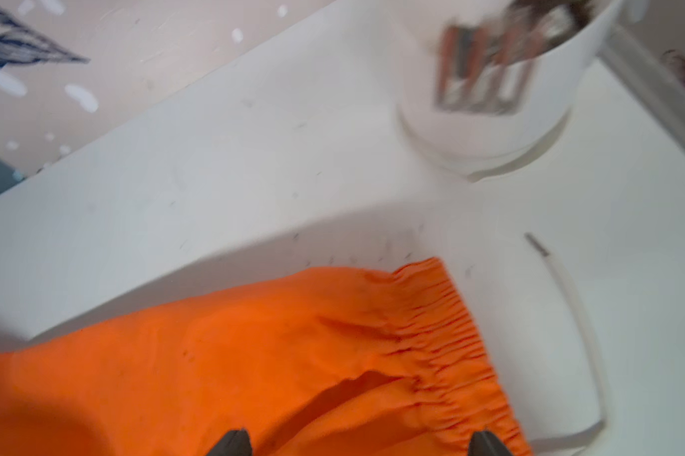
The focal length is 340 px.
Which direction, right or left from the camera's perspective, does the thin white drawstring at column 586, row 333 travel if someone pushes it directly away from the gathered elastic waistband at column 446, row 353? right
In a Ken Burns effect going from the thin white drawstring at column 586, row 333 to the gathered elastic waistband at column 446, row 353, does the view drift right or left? left
